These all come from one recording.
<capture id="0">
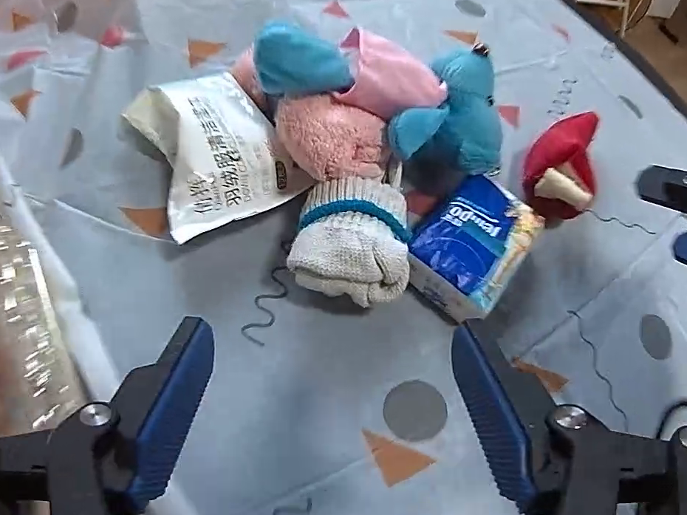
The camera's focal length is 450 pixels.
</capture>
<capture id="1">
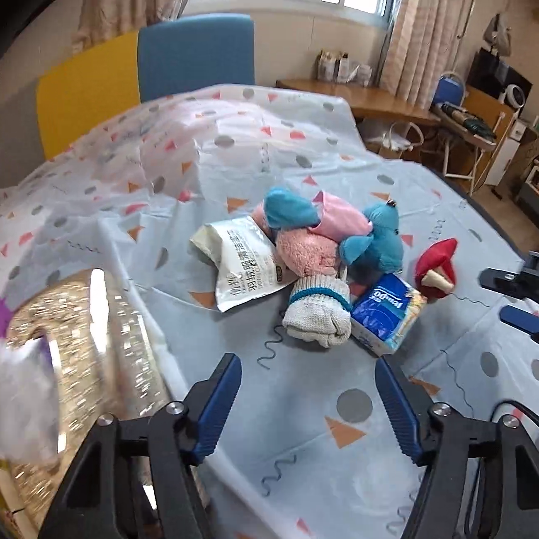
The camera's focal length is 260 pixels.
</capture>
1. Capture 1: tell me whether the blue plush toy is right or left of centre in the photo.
right
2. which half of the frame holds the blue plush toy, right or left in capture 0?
right
